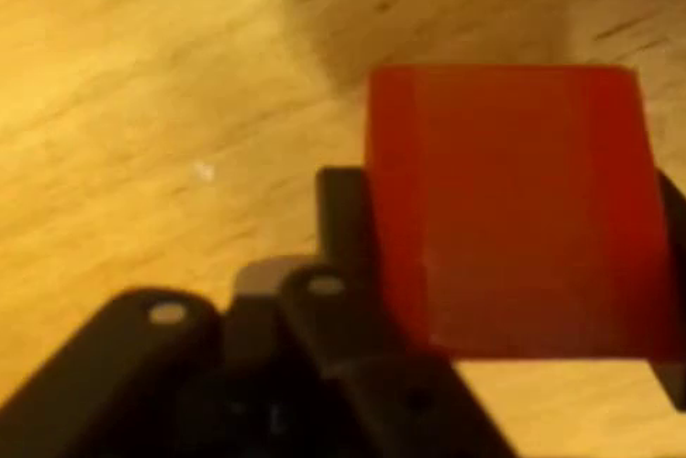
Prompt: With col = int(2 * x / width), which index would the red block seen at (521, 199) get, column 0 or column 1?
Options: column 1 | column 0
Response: column 1

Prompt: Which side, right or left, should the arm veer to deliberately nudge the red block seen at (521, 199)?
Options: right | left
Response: right

